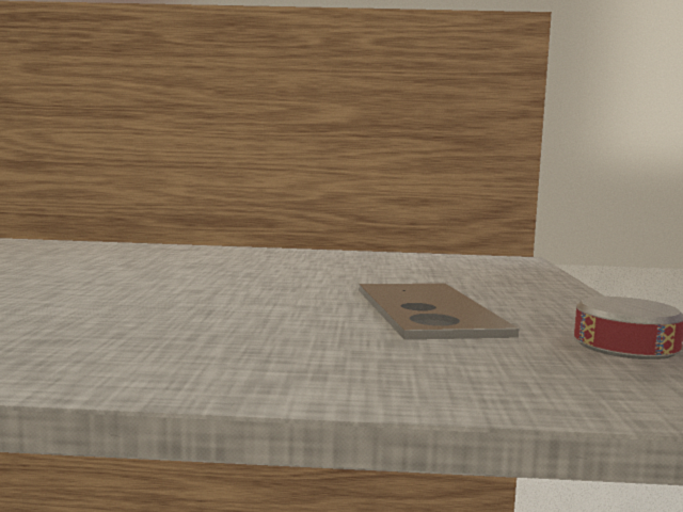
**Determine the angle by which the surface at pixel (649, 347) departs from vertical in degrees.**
0

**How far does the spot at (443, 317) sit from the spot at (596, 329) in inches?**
5.5

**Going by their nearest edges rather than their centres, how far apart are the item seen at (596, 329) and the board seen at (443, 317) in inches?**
1.8

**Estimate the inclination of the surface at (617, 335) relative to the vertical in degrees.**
0

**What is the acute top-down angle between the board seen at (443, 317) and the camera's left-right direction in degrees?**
80

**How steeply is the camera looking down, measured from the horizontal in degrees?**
9

